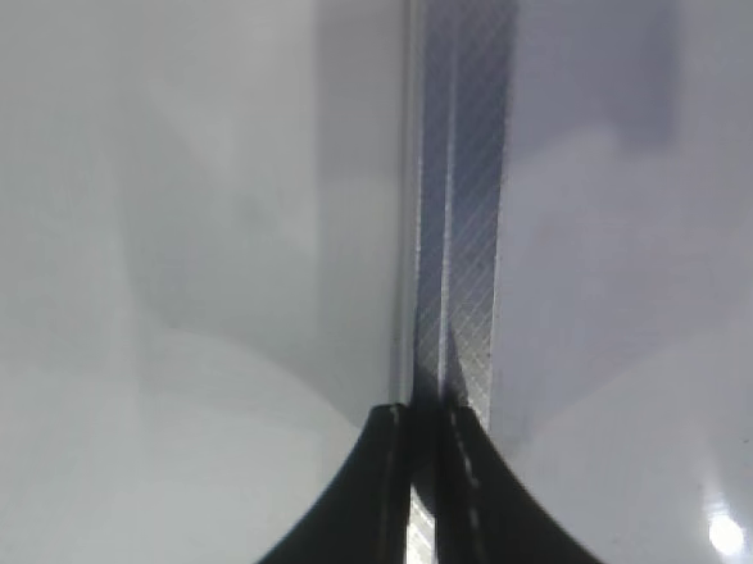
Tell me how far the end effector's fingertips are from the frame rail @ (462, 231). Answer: Roughly 4.4 centimetres.
